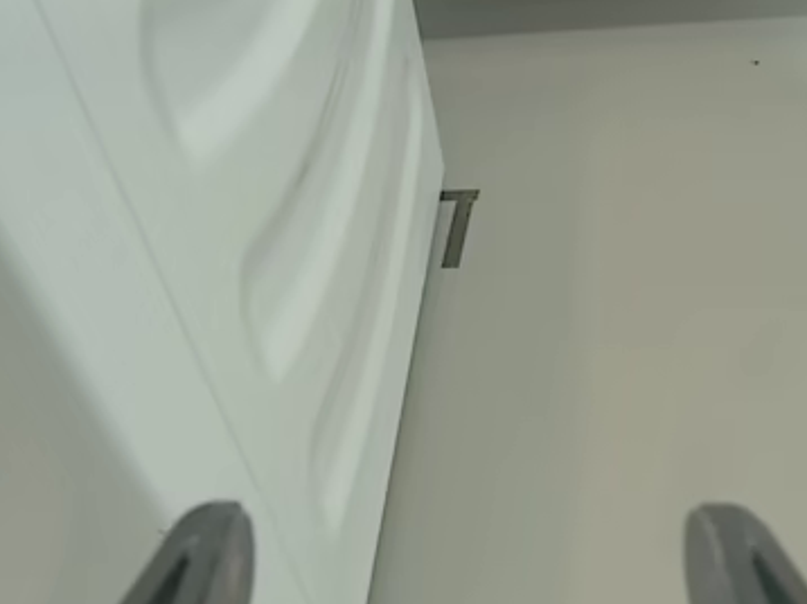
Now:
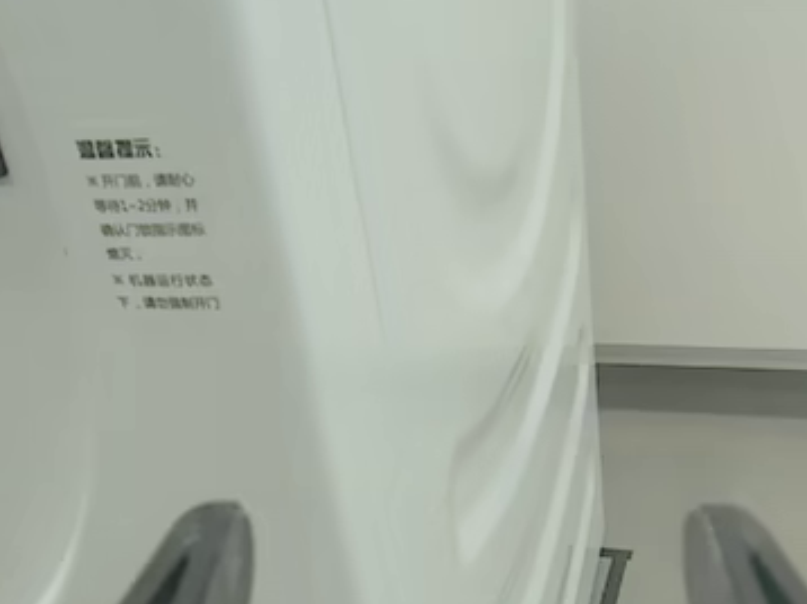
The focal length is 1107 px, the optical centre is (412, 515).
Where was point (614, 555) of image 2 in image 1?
[457, 196]
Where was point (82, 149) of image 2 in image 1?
out of view
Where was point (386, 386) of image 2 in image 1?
out of view
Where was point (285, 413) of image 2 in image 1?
out of view
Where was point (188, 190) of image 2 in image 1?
out of view
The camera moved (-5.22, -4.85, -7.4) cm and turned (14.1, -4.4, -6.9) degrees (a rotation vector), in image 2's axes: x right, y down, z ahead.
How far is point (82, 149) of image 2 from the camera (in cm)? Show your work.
Match in image 1: out of view, so can't triangulate
Estimated depth ≈ 26.6 cm
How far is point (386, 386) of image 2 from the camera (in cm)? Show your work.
Match in image 1: out of view, so can't triangulate
Estimated depth ≈ 34.5 cm
